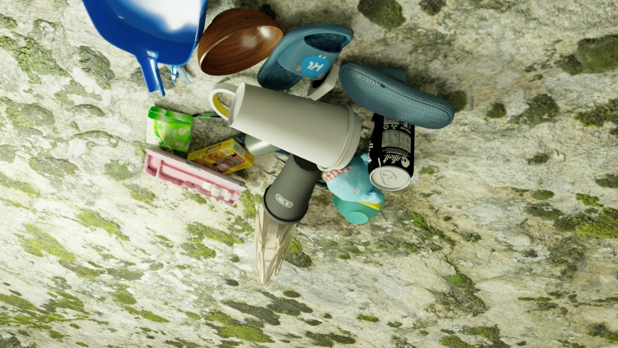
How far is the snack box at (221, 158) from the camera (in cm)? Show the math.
Edges: (187, 159), (254, 158)
True size parallel to the image plane: about 15.1 cm
Size in pixels = sqrt((254 - 187)^2 + (159 - 158)^2) = 67 px
Focal length: about 540 px
Depth = focal length * true size / size in pixels = 540 * 15.1 / 67 = 121.7 cm
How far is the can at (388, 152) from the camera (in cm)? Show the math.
Edges: (392, 119), (389, 191)
True size parallel to the image plane: about 13.1 cm
Size in pixels = sqrt((392 - 389)^2 + (191 - 119)^2) = 72 px
Depth = focal length * true size / size in pixels = 540 * 13.1 / 72 = 98.2 cm
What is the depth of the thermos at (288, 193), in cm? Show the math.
Edges: (307, 160), (276, 221)
True size parallel to the image plane: about 14.6 cm
Size in pixels = sqrt((307 - 276)^2 + (221 - 160)^2) = 68 px
Depth = focal length * true size / size in pixels = 540 * 14.6 / 68 = 115.9 cm
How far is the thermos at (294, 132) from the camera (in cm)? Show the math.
Edges: (228, 114), (358, 144)
True size parallel to the image plane: about 24.1 cm
Size in pixels = sqrt((358 - 228)^2 + (144 - 114)^2) = 133 px
Depth = focal length * true size / size in pixels = 540 * 24.1 / 133 = 97.8 cm
